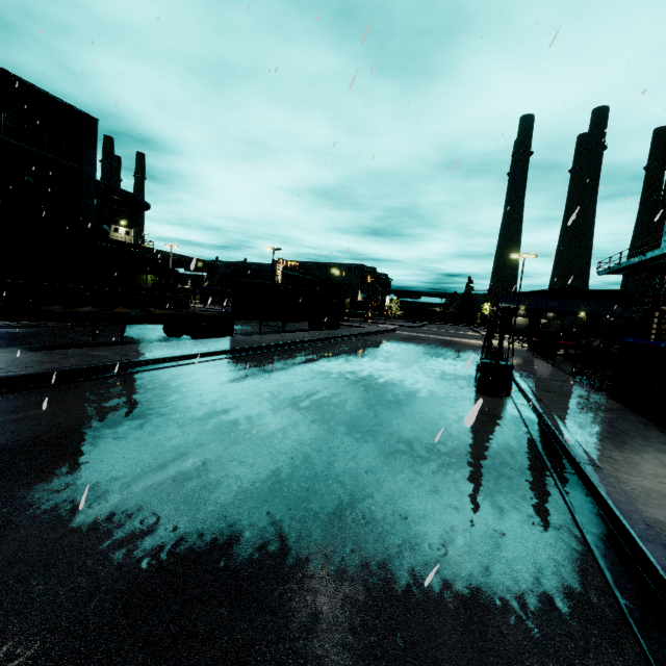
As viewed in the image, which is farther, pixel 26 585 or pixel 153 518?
pixel 153 518

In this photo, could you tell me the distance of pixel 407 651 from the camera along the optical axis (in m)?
2.54

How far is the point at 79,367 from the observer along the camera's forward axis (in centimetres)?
878

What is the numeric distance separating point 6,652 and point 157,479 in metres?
2.26

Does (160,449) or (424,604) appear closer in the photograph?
(424,604)

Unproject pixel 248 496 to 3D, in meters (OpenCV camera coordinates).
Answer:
(-1.10, 2.12, 4.31)

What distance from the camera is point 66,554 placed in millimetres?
3131

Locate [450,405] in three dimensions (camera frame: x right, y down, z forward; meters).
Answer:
(3.44, 2.13, 9.79)

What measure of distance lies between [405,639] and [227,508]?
2.34 meters

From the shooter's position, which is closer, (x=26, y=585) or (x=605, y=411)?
(x=26, y=585)

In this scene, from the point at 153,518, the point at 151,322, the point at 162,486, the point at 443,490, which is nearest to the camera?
the point at 153,518

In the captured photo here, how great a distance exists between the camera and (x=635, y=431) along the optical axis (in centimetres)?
808

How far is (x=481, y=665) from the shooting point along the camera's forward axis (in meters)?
2.49

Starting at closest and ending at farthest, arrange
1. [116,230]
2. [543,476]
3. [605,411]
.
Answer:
[543,476]
[605,411]
[116,230]

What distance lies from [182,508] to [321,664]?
2331 millimetres

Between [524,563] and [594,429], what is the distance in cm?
598

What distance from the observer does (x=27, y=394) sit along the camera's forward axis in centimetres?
720

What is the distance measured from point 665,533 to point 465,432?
147 inches

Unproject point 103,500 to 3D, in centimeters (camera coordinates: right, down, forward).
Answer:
(-273, 199, 396)

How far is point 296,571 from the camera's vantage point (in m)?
3.19

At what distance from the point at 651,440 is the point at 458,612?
24.8 ft

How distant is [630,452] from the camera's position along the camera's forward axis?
6602 millimetres

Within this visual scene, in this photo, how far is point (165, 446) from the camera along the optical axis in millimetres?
5453
